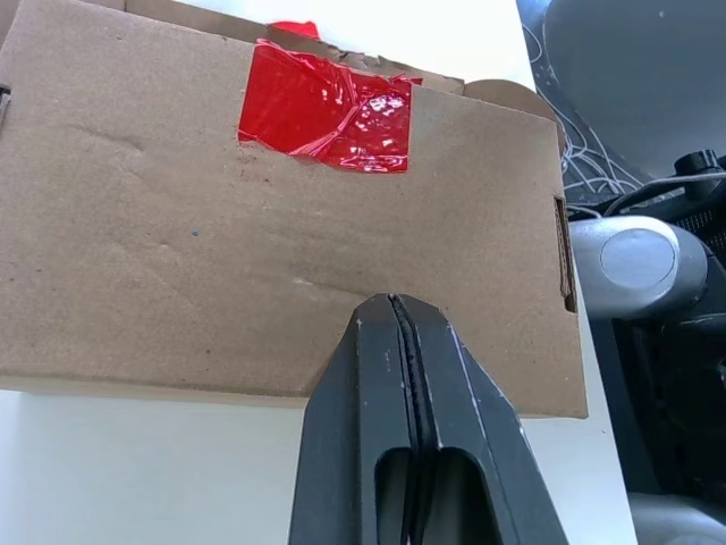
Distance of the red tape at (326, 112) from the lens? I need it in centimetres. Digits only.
11.7

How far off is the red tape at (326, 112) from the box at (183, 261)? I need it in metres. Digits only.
0.053

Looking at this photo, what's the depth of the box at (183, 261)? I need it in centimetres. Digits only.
9.8

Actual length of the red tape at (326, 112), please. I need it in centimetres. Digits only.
4.3

